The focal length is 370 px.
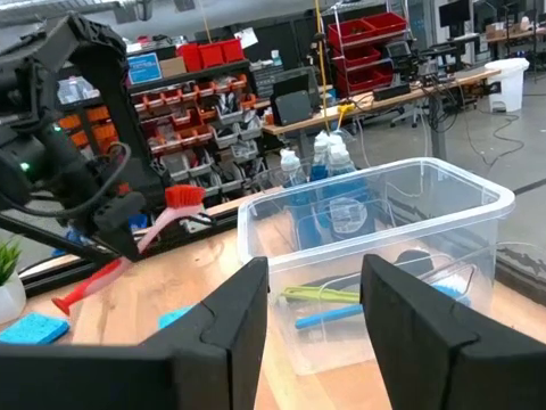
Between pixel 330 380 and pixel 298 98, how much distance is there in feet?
7.33

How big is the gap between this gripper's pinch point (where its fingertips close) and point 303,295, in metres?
0.23

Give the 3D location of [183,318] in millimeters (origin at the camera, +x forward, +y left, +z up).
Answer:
(68, 16, -21)

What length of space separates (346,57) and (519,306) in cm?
501.7

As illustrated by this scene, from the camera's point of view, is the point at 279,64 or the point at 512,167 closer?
the point at 512,167

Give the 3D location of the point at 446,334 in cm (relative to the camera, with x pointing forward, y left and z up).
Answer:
(6.2, -2.9, -2.2)

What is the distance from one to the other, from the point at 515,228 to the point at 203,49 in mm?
2130

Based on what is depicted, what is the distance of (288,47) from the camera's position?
187.12 inches

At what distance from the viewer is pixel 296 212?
49.0 centimetres

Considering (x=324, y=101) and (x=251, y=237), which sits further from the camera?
(x=324, y=101)

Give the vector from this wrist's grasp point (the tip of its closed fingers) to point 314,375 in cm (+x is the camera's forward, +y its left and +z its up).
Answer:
(26.6, -3.1, -15.6)

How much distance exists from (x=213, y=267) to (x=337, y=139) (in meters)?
0.30

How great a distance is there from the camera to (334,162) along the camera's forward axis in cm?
55.0

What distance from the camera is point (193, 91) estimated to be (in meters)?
2.25

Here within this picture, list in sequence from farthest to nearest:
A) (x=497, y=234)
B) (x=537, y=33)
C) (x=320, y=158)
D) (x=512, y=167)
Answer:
1. (x=537, y=33)
2. (x=512, y=167)
3. (x=320, y=158)
4. (x=497, y=234)

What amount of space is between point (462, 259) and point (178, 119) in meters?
2.16

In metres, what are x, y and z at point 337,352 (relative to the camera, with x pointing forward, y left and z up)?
(0.367, -0.065, -0.148)

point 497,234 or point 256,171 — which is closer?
point 497,234

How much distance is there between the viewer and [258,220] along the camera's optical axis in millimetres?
472

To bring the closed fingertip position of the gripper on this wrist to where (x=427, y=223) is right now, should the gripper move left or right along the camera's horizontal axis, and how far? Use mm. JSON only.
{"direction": "right", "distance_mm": 119}

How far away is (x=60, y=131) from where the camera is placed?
0.42 m

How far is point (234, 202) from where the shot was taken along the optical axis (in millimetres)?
928

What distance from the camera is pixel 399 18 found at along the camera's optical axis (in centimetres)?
484.8

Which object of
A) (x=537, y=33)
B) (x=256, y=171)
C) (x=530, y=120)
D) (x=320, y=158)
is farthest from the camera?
(x=537, y=33)

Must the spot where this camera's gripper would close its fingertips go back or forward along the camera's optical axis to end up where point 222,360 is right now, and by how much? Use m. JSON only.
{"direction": "back", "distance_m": 0.055}

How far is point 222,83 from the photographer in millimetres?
2264

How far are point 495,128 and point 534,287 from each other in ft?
13.73
